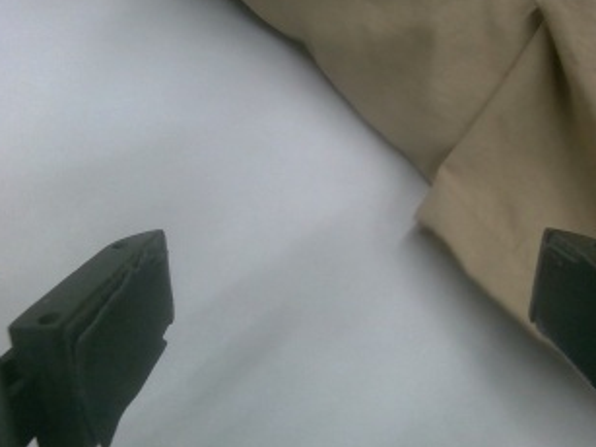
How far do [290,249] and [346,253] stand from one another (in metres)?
0.024

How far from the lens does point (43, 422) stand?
0.205ft

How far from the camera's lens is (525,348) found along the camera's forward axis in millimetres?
173

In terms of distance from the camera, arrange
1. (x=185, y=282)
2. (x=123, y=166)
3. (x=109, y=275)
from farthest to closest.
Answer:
(x=123, y=166) → (x=185, y=282) → (x=109, y=275)

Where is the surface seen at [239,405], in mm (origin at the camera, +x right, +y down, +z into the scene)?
(-20, 61, 142)

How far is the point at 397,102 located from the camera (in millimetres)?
207

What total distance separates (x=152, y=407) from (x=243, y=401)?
29 mm

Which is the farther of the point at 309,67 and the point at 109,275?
the point at 309,67

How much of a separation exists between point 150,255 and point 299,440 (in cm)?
9.1

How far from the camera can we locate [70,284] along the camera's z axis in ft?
0.235

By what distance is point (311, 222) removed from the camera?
18.6 centimetres

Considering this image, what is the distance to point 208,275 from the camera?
165mm

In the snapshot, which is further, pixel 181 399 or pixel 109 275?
pixel 181 399

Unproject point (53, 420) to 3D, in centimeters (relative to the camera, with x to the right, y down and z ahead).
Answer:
(-3.6, 2.9, 6.3)

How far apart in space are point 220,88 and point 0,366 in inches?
7.21

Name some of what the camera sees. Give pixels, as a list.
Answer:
- shorts (577, 107)

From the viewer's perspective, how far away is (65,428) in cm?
6.3

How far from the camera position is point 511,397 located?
160 mm
